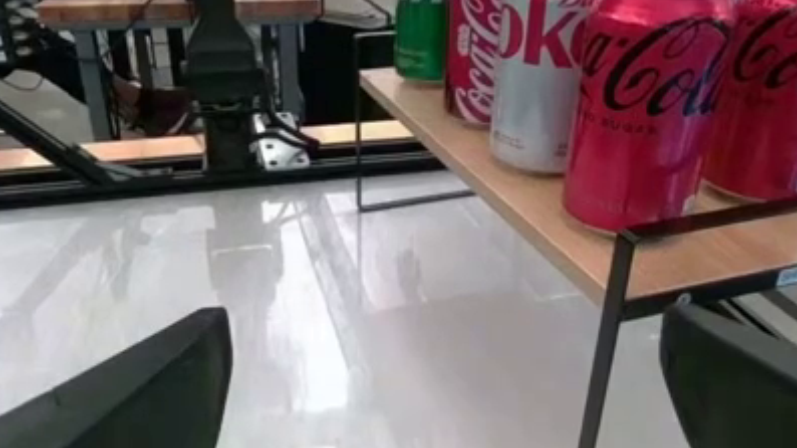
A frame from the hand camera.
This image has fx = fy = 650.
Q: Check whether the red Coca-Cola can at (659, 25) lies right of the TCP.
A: yes
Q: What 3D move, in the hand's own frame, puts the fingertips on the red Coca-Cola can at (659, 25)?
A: 10.4 cm to the right, 4.4 cm up, 19.3 cm forward
